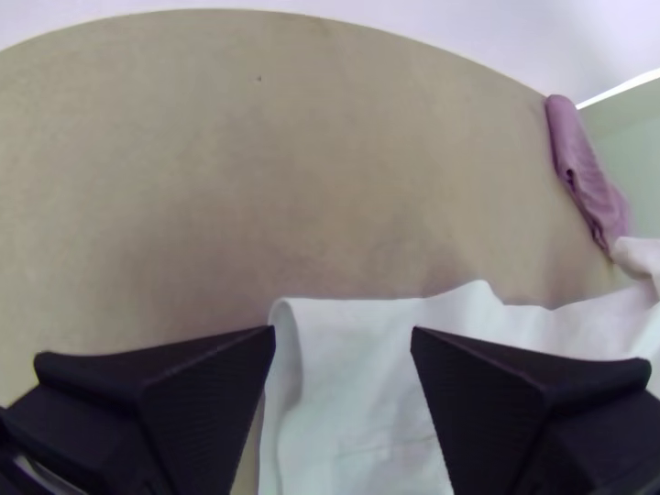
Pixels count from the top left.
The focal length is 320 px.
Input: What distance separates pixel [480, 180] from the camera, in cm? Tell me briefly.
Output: The z-distance from the camera to pixel [480, 180] is 21.3 centimetres.
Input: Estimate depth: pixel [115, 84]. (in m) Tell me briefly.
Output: Seen from the camera, pixel [115, 84] lies at a depth of 0.109 metres.
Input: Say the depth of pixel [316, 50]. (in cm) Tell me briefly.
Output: The depth of pixel [316, 50] is 16.4 centimetres.
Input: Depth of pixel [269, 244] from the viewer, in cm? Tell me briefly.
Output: Pixel [269, 244] is at a depth of 13.4 centimetres.
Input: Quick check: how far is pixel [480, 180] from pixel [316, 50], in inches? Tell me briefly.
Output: The direct distance between pixel [480, 180] and pixel [316, 50] works out to 5.8 inches.
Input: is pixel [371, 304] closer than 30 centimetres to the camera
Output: yes
